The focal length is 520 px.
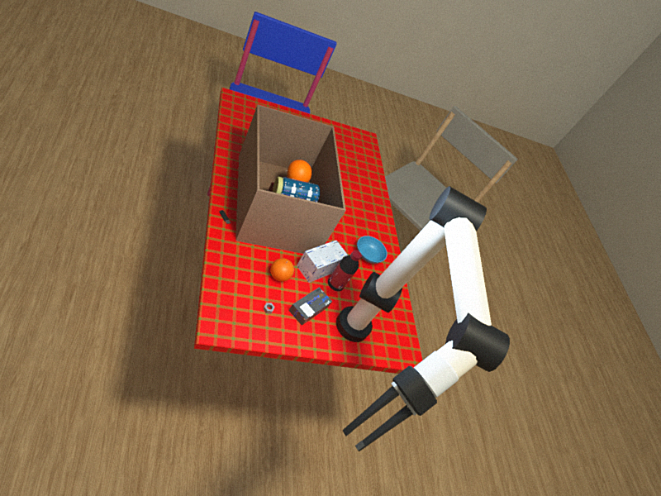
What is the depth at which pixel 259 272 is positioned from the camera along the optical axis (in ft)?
4.887

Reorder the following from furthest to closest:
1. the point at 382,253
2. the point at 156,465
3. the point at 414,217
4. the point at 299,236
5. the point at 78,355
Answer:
the point at 414,217 > the point at 78,355 > the point at 156,465 > the point at 382,253 > the point at 299,236

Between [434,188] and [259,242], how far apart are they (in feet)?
4.949

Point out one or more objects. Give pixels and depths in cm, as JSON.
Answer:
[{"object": "box", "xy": [310, 306], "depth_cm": 144.2}, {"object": "jar", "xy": [297, 188], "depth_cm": 157.2}, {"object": "bowl", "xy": [371, 250], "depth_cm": 172.9}, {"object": "bottle", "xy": [344, 271], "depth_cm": 149.4}]

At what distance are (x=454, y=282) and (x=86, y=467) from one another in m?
1.484

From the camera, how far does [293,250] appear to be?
1.587 metres

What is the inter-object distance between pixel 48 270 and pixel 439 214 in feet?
5.849

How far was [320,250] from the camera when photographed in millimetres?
1533

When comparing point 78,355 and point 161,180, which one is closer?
point 78,355

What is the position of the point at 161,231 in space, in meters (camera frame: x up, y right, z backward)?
(0.082, -0.815, -2.488)

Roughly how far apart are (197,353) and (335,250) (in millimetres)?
948

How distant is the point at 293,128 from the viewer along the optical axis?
5.539ft

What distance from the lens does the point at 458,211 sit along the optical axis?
102.2 cm

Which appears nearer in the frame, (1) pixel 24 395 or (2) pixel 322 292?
(2) pixel 322 292

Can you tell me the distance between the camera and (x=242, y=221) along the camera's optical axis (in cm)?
148.4

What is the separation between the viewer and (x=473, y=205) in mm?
1031

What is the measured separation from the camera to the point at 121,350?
2053 millimetres

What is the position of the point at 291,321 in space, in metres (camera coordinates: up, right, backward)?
(-0.205, -0.109, -1.428)
